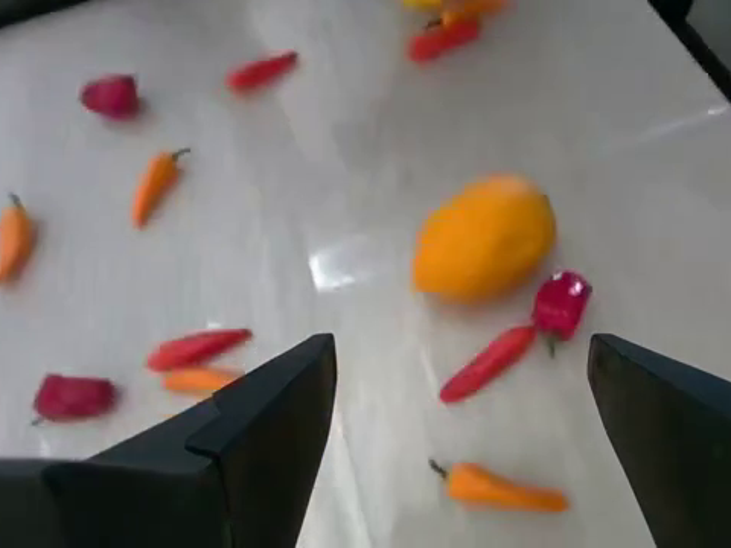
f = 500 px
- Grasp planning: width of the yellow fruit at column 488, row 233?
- 5.4 centimeters
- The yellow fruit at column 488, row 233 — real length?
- 8.0 centimeters
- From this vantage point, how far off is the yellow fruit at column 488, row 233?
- 23.9 centimeters
